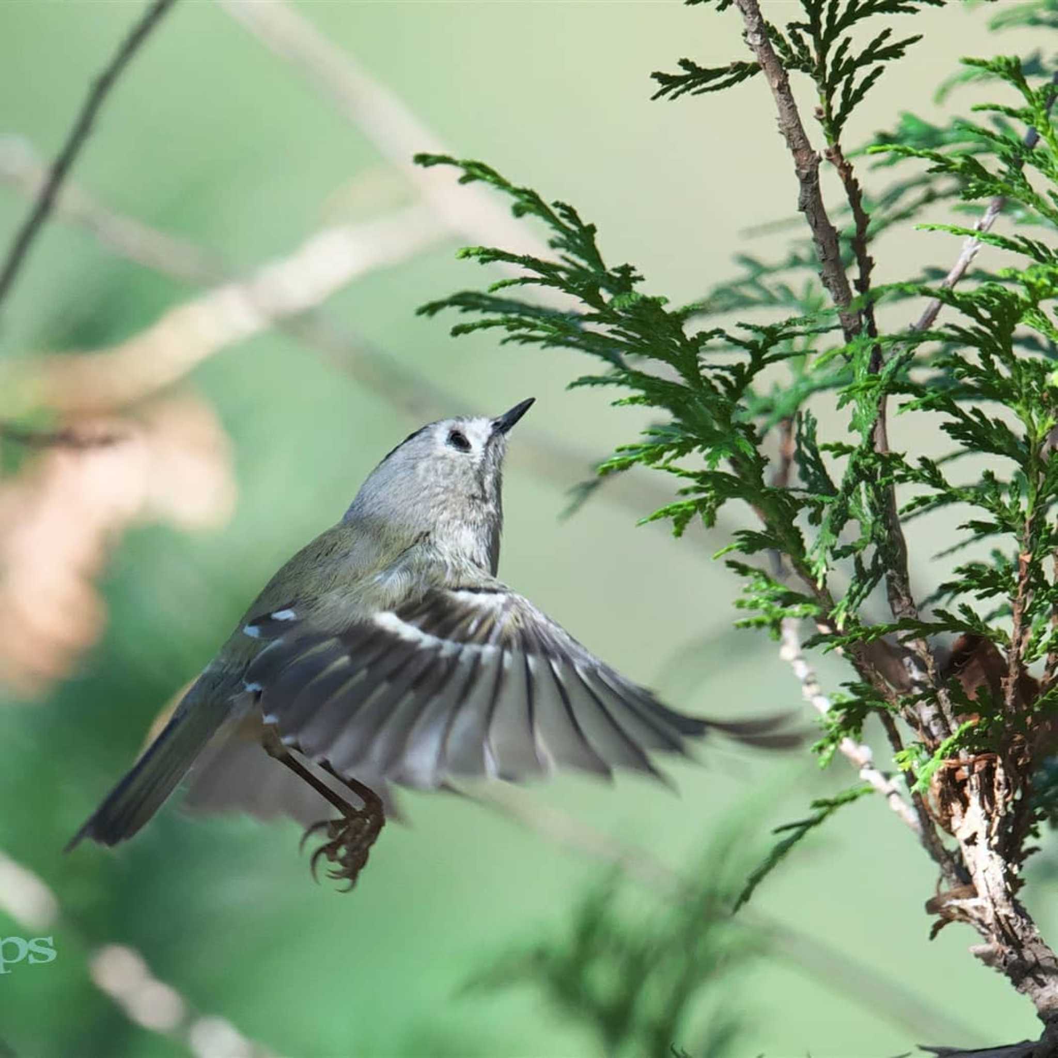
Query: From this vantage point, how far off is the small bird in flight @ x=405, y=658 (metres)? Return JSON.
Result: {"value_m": 0.281}
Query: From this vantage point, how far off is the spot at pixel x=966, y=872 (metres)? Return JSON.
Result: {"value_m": 0.233}
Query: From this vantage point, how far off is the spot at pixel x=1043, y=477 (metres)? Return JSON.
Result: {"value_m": 0.230}
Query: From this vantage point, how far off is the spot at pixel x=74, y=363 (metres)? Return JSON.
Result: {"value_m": 0.358}
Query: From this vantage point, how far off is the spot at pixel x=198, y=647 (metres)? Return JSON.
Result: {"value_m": 0.337}
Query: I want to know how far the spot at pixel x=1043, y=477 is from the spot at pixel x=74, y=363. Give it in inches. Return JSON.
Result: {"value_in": 7.4}
